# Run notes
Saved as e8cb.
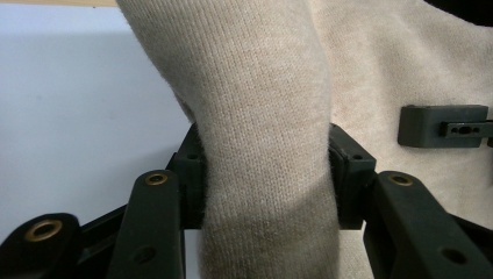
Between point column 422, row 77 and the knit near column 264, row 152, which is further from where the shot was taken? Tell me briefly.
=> Point column 422, row 77 sits farther back.
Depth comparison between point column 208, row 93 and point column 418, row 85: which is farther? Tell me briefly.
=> Farther: point column 418, row 85
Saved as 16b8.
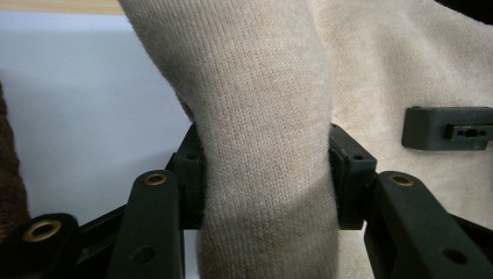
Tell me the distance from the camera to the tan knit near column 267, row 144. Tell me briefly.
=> 7.4 centimetres.
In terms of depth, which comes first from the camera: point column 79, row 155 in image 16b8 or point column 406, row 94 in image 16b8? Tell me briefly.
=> Looks like point column 406, row 94 in image 16b8.
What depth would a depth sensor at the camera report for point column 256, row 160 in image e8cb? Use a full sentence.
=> The camera is 7.4 centimetres from point column 256, row 160 in image e8cb.
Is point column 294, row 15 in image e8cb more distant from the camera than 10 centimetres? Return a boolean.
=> False
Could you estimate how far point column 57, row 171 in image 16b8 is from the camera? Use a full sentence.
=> The camera is 23.0 centimetres from point column 57, row 171 in image 16b8.
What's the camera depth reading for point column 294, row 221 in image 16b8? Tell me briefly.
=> Approximately 7.4 centimetres.
